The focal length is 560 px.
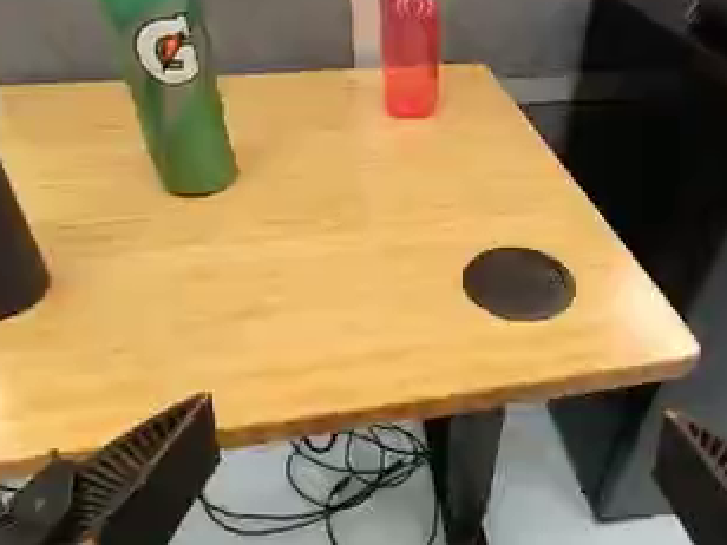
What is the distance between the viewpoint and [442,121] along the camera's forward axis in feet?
2.30

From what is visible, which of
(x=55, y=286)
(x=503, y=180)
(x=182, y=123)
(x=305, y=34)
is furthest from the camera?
(x=305, y=34)

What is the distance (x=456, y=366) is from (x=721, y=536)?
26.0 centimetres

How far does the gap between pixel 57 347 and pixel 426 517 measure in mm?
775

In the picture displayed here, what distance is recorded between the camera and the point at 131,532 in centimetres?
13.9

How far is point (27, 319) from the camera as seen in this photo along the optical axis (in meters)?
0.45

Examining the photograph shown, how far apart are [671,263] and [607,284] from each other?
12.23 inches

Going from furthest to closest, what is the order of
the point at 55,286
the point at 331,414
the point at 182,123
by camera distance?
the point at 182,123 > the point at 55,286 > the point at 331,414

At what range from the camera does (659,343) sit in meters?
0.40

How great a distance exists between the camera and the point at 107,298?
46.7 centimetres

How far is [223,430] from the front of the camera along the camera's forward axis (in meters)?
0.36

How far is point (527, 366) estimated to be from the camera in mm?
386

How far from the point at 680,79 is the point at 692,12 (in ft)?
0.36

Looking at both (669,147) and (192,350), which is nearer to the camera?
(192,350)

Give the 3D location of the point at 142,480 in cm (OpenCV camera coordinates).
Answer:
(-5.3, 5.1, 14.4)

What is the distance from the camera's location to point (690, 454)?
149 millimetres

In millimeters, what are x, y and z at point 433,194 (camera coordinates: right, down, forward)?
(70, -78, 567)

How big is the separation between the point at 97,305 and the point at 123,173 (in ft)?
0.68

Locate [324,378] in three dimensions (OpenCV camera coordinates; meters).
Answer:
(-0.026, 0.073, 0.390)

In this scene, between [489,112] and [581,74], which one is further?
[581,74]

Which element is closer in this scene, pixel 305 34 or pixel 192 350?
pixel 192 350

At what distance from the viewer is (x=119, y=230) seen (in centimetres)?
54.1
